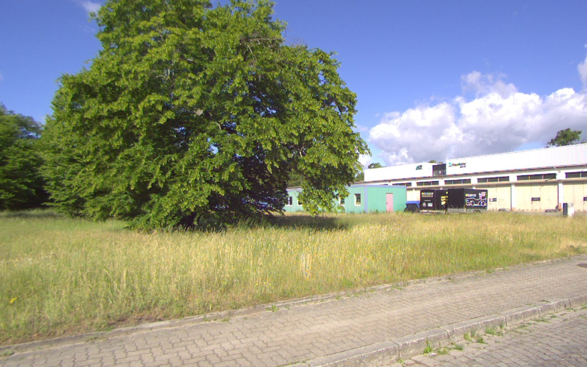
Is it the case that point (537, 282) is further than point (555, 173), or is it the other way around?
point (555, 173)

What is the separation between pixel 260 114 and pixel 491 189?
52231 millimetres

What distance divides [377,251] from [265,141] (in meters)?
6.10

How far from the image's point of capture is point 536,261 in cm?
834

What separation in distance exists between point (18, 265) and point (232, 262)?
148 inches

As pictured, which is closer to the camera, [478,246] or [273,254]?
[273,254]

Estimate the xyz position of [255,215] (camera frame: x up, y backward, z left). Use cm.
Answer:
(-155, -1873, 188)

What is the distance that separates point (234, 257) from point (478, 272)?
4.77m

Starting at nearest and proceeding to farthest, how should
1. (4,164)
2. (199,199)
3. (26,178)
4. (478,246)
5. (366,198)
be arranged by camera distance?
(478,246) → (199,199) → (366,198) → (4,164) → (26,178)

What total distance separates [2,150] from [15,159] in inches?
83.0

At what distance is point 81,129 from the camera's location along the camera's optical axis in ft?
55.8

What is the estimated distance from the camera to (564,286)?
249 inches

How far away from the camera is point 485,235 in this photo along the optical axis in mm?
10132

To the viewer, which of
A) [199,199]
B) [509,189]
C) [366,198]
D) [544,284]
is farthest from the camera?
[509,189]

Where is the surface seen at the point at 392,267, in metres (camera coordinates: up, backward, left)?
(-1.49, -6.84, -1.82)

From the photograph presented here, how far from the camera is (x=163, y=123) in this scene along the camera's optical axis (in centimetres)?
1568

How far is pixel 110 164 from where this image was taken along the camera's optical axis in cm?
1496

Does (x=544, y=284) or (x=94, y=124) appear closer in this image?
(x=544, y=284)

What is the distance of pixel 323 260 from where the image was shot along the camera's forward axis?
24.0ft

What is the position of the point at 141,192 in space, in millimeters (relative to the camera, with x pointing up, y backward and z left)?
(-414, -17825, 7212)

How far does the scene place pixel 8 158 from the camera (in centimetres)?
4188

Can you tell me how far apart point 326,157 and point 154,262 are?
7807 mm

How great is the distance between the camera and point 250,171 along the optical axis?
21289mm
